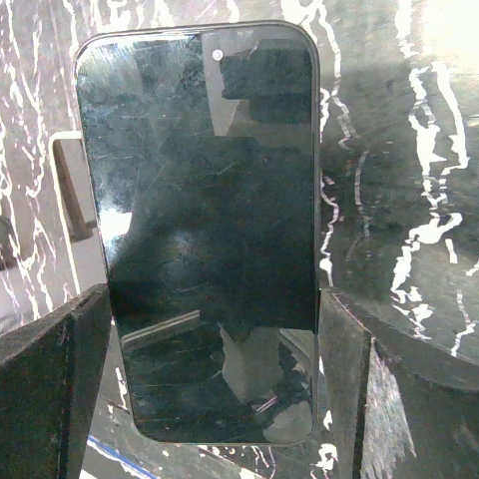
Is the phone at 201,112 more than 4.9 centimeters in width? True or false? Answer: True.
